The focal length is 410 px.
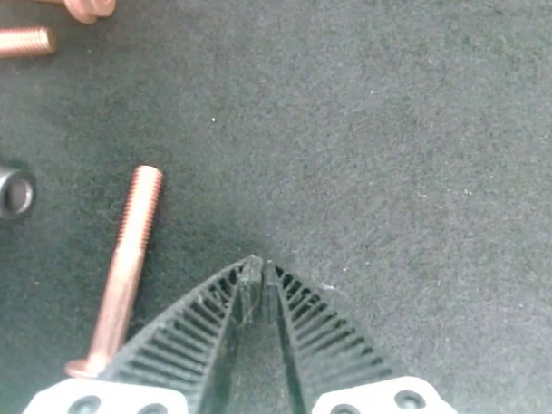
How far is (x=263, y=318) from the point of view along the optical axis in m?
0.135

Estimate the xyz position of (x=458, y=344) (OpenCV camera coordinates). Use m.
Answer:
(0.060, 0.045, 0.133)

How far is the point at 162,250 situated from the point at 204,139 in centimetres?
4.2

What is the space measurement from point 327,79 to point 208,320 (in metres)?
0.092

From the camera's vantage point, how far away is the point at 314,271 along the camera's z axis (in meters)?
0.139

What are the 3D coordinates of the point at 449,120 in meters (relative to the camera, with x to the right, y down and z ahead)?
(0.060, -0.030, 0.141)

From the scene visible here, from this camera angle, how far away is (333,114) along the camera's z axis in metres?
0.144

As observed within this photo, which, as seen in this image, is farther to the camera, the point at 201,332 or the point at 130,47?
the point at 130,47

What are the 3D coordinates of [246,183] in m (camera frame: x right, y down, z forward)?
(-0.010, -0.008, 0.144)

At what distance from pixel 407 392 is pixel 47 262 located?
0.125 metres

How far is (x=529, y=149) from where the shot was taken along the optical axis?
0.138 m

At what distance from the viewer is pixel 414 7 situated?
0.148 meters

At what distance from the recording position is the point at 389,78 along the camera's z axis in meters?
0.145

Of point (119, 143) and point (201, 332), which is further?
point (119, 143)

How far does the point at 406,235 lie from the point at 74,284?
0.378ft

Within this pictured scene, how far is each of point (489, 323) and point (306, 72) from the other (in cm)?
10.6

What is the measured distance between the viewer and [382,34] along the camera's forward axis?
0.147 metres

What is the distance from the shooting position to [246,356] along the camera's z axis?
13.3cm

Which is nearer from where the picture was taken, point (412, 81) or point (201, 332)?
point (201, 332)

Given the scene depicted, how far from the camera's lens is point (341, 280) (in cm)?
13.8

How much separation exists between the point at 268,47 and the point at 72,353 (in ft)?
0.414
